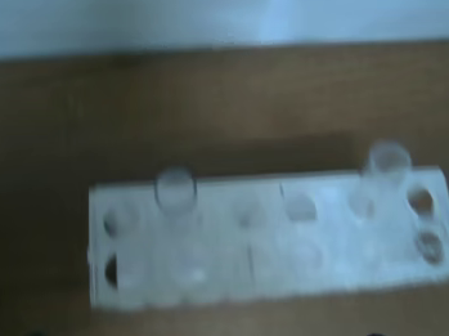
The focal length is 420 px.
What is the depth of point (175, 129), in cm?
31.0
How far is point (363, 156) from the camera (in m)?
0.314
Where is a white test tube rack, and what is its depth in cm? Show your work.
Pixel: (275, 250)
Opposite edges: (274, 175), (283, 296)
Apparent size = √((283 - 274)² + (296 - 175)²) = 121 px
Actual size ≈ 5.8 cm
Depth = focal length × actual size / apparent size = 420 × 5.8 / 121 = 20.1 cm
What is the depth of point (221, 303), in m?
0.279
